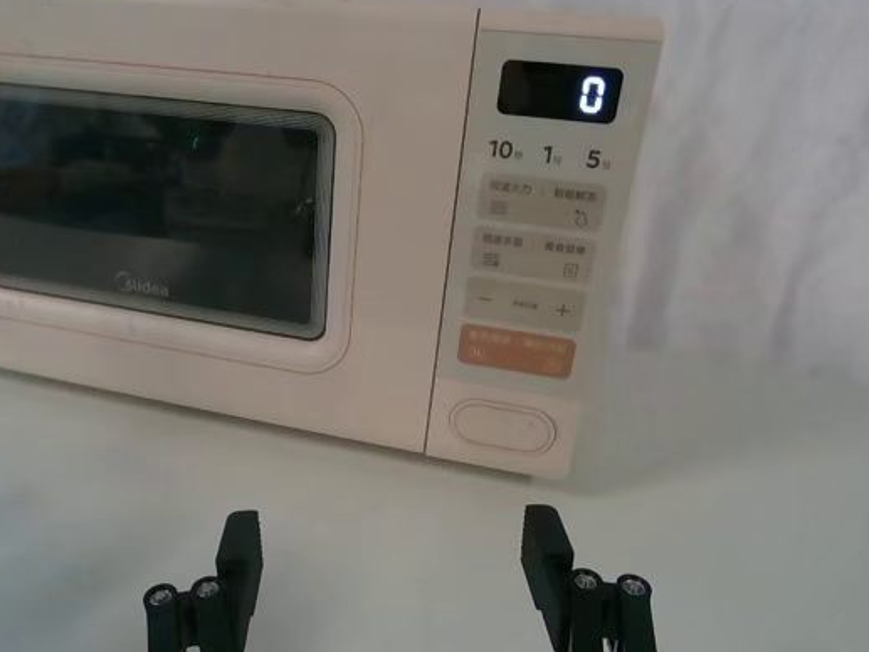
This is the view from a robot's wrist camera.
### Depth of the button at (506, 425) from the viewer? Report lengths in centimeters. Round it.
36 centimeters

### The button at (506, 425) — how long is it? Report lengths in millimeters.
57 millimeters

